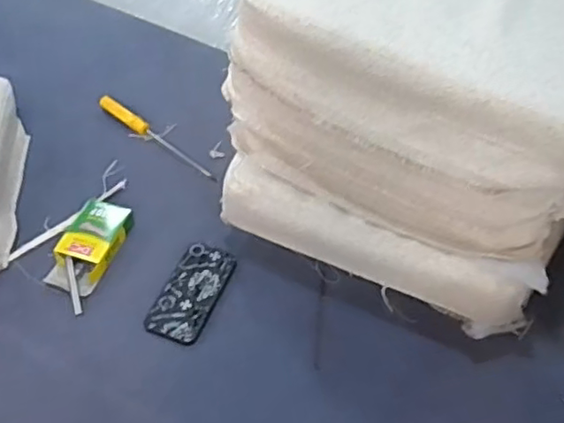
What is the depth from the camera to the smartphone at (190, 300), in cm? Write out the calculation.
Edge pixels: (215, 247), (166, 339)
Real span parallel to the image plane ≈ 15.7 cm
Apparent span = sqrt((215 - 166)^2 + (339 - 247)^2) = 104 px
Focal length ≈ 610 px
Depth = focal length * real span / apparent span = 610 * 15.7 / 104 = 92.1 cm
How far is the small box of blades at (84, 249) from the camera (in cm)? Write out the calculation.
Edge pixels: (114, 203), (61, 290)
Real span parallel to the image plane ≈ 15.5 cm
Apparent span = sqrt((114 - 61)^2 + (290 - 203)^2) = 102 px
Depth = focal length * real span / apparent span = 610 * 15.5 / 102 = 92.7 cm
